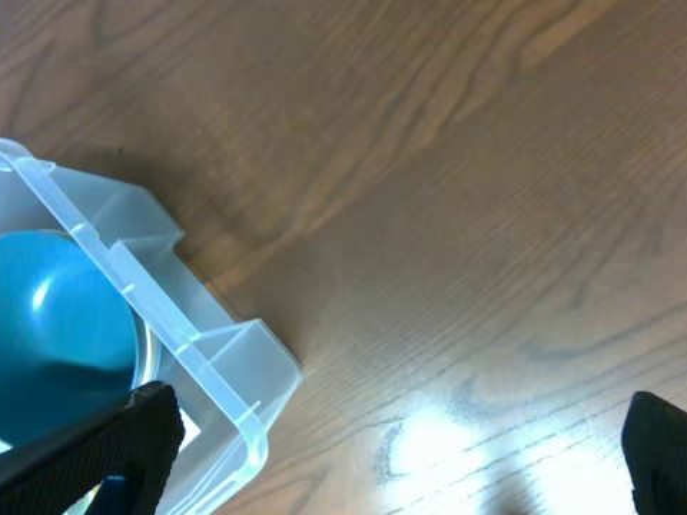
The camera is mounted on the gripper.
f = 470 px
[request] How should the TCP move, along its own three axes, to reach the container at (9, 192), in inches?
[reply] In the gripper's frame, the offset from the fingertips to the container at (9, 192) is 10.8 in to the left, 0.9 in down and 9.5 in forward.
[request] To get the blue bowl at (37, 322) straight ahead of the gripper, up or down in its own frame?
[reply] In the gripper frame, pointing straight at the blue bowl at (37, 322) requires the gripper to move down.
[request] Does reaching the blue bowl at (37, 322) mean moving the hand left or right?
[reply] To reach the blue bowl at (37, 322), the hand has to go left.
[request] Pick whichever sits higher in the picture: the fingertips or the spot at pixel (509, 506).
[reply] The fingertips are higher in the picture.
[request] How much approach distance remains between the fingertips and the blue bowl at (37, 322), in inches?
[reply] The approach-axis offset between the TCP and the blue bowl at (37, 322) is 10.6 in.
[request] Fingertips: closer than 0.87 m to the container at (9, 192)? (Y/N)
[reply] Y
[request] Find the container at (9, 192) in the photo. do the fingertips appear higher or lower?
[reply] The fingertips are lower in the photo.
